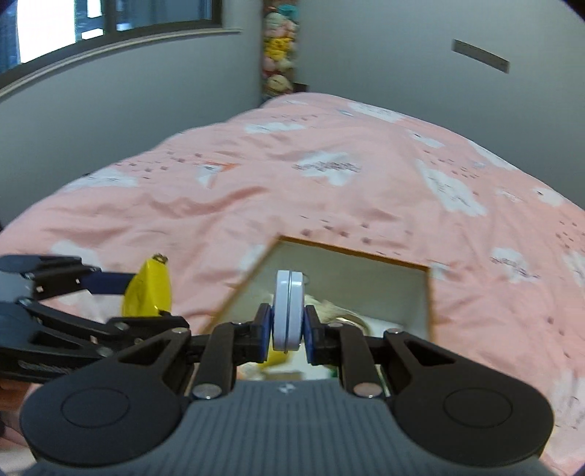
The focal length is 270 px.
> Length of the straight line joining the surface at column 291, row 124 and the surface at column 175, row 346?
34.8 inches
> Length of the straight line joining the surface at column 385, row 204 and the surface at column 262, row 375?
16.5 inches
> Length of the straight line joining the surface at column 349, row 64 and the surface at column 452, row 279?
76.3 inches
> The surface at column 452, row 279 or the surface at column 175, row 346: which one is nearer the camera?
the surface at column 175, row 346
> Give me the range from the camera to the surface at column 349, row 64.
67.0 inches
